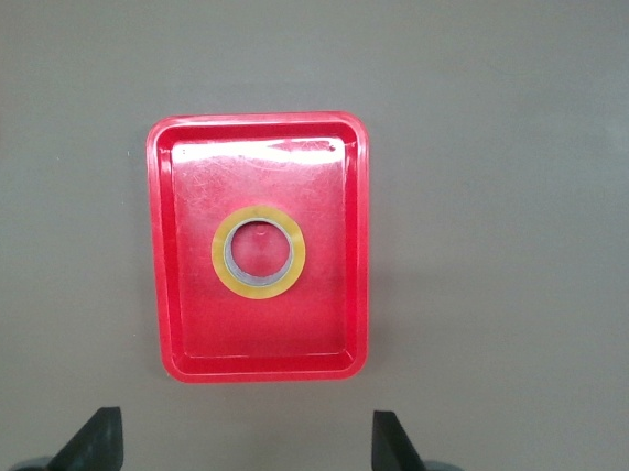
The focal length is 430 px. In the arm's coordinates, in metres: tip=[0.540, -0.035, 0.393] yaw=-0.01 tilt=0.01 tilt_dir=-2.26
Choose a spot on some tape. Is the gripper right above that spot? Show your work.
Tape: pixel (252, 286)
Where the gripper would land: (270, 274)
Error right in the picture ≈ -0.021 m
Error up in the picture ≈ -0.008 m
Picture right, in the arm's axes = (cos(yaw), sin(yaw)) = (cos(-0.01), sin(-0.01)) = (1.000, -0.010)
Picture up, in the arm's axes = (-sin(yaw), cos(yaw)) = (0.010, 1.000)
Move = error right × picture right + error up × picture up = -0.021 × (1.000, -0.010) + (-0.008) × (0.010, 1.000) = (-0.021, -0.008) m
New position = tip + move = (0.540, -0.035) + (-0.021, -0.008) = (0.519, -0.043) m
Distance to move = √((-0.021)² + (-0.008)²) = 0.022 m
Lined up (within 0.02 m)? 0.022 ≥ 0.02, so no
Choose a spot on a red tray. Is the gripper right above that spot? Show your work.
Red tray: pixel (260, 195)
Where the gripper would land: (270, 274)
Error right in the picture ≈ -0.012 m
Error up in the picture ≈ 0.101 m
Picture right, in the arm's axes = (cos(yaw), sin(yaw)) = (cos(-0.01), sin(-0.01)) = (1.000, -0.010)
Picture up, in the arm's axes = (-sin(yaw), cos(yaw)) = (0.010, 1.000)
Move = error right × picture right + error up × picture up = -0.012 × (1.000, -0.010) + 0.101 × (0.010, 1.000) = (-0.011, 0.101) m
New position = tip + move = (0.540, -0.035) + (-0.011, 0.101) = (0.529, 0.066) m
Distance to move = √((-0.011)² + 0.101²) = 0.102 m
Lined up (within 0.02 m)? 0.102 ≥ 0.02, so no
